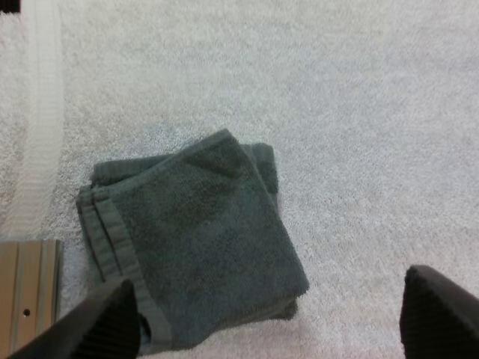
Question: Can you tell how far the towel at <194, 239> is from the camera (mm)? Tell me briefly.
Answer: Looking through the camera, the towel at <194, 239> is about 356 mm away.

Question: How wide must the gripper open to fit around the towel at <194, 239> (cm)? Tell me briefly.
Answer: The span of the towel at <194, 239> from edge to edge is 14.4 cm.

